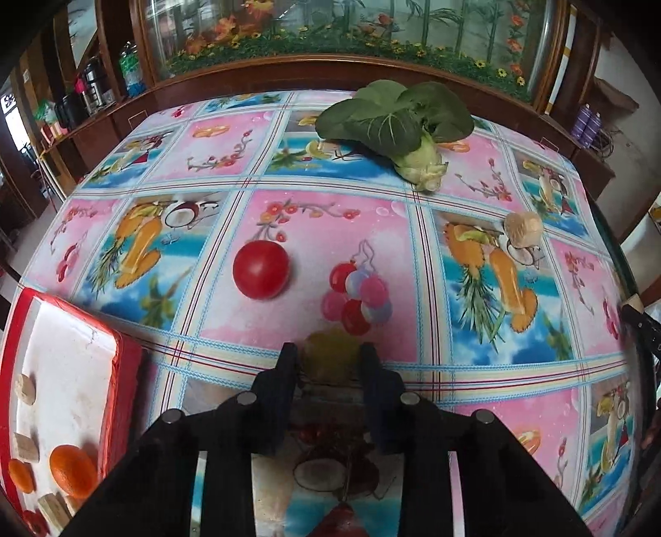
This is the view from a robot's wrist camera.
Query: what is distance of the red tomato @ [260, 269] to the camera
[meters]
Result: 0.124 m
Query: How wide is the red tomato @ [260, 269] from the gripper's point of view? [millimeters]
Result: 30 mm
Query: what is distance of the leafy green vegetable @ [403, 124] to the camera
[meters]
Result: 0.161 m
